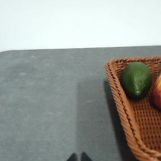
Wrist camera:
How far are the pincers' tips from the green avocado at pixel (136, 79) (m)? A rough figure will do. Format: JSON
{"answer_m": 0.27}
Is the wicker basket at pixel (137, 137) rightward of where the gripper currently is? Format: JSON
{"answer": true}
